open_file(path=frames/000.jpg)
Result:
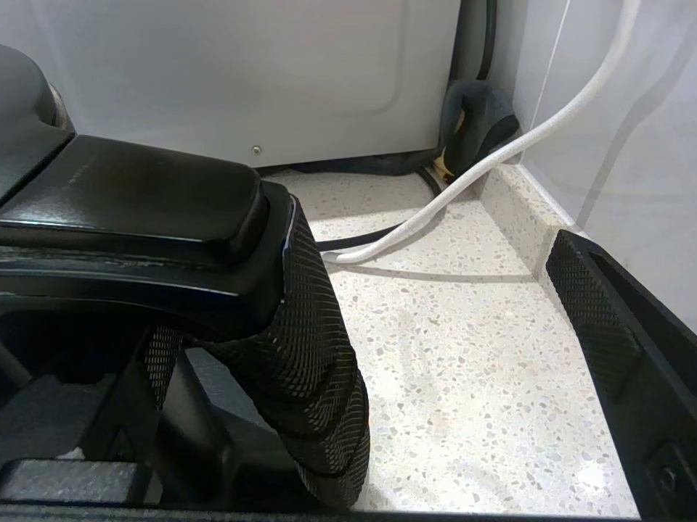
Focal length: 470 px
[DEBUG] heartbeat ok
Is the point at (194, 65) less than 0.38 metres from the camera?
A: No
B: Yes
B
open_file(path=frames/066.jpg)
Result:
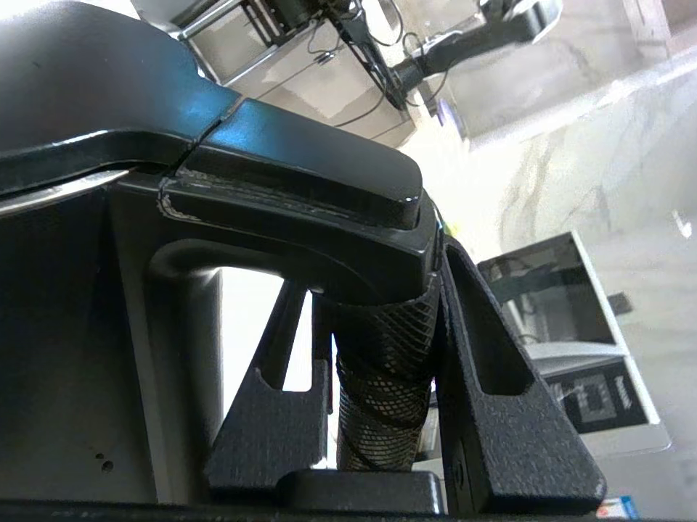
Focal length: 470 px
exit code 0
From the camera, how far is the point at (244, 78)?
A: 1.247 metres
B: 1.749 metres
A
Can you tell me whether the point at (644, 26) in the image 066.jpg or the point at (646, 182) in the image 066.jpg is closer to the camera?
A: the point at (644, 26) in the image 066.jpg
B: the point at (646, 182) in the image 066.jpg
B
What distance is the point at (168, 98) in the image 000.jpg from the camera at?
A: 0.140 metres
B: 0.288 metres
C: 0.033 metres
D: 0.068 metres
B
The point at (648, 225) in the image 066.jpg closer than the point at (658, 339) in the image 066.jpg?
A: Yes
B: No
B
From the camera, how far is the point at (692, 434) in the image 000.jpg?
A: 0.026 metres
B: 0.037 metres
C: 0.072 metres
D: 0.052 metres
C
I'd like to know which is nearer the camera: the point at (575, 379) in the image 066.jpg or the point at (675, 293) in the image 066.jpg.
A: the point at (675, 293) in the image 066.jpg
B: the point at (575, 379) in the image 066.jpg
B
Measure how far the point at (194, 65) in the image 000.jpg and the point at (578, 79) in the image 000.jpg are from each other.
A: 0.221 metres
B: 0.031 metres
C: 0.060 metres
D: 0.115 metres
A
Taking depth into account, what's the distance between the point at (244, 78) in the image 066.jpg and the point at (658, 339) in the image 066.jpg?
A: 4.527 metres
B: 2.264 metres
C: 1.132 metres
C
